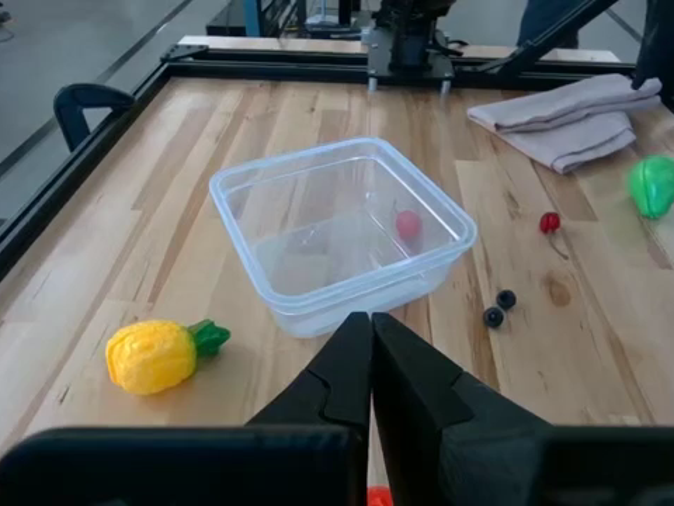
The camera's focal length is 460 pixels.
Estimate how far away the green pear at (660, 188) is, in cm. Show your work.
Physical size ≈ 5.3 cm
Edges: (646, 158), (670, 207)
Size in pixels = sqrt((670 - 646)^2 + (207 - 158)^2) = 55 px
Distance from the camera = focal length * physical size / size in pixels = 460 * 5.3 / 55 = 44.3 cm
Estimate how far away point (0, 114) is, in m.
2.66
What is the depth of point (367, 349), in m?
0.08
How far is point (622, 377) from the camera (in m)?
0.32
